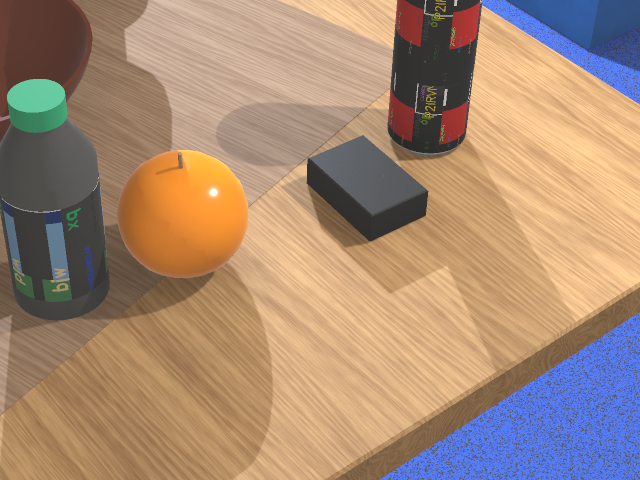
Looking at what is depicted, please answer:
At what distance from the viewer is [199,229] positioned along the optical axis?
773mm

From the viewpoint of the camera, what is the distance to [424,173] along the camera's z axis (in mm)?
899

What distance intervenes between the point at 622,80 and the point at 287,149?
1.36 m

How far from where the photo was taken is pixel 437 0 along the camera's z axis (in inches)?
32.62

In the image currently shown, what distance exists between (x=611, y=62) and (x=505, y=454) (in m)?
0.84

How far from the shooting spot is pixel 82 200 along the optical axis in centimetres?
74.2

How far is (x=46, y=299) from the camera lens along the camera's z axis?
2.554 ft

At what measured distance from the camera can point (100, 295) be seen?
797mm

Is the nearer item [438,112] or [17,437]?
[17,437]

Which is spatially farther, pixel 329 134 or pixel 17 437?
pixel 329 134

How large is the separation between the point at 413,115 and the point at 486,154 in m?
0.06

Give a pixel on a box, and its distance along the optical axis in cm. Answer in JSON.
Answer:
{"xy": [367, 187], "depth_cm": 85.2}

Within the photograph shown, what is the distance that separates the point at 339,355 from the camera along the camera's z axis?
2.546 ft

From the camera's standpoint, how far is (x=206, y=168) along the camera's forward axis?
0.79 metres

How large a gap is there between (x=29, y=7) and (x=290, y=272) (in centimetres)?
29.5

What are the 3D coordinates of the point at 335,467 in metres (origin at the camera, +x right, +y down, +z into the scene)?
(0.008, 0.119, 0.716)

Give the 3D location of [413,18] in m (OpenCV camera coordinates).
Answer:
(0.058, -0.136, 0.844)

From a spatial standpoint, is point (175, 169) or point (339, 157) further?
point (339, 157)
